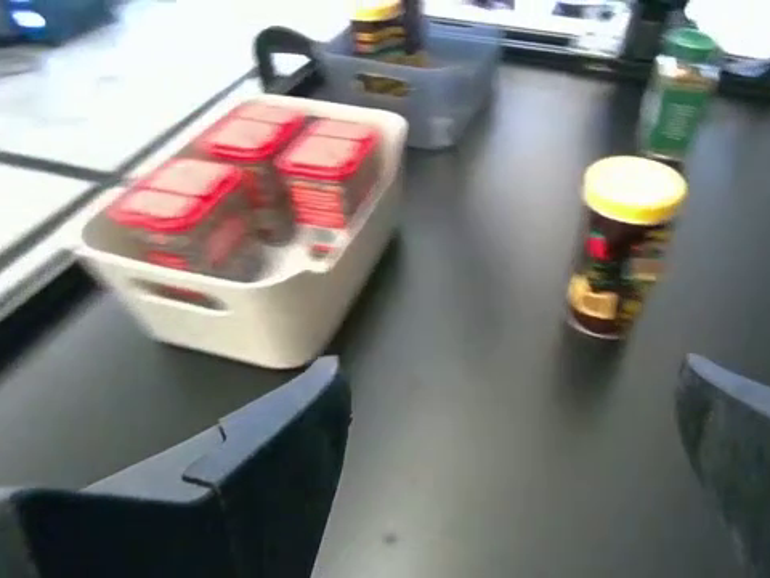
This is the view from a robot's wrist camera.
Does the green lid lie left or right of the jaws? right
Does the green-lidded jar near (685, 77) lie left or right of the jaws? right
Does the white tray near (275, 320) lie left or right of the jaws? left
